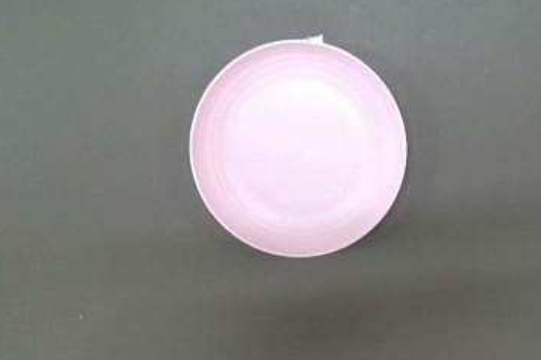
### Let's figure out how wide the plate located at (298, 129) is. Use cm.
19.6

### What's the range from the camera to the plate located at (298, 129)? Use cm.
55.0

